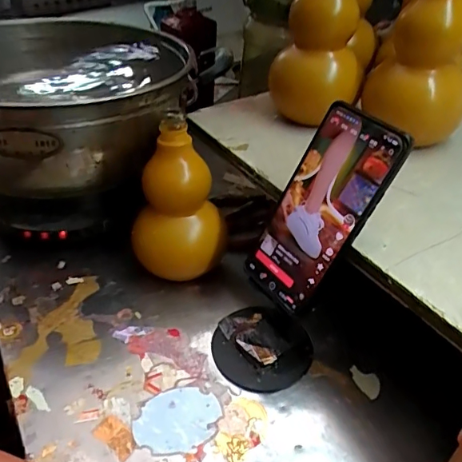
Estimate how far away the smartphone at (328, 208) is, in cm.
37.5
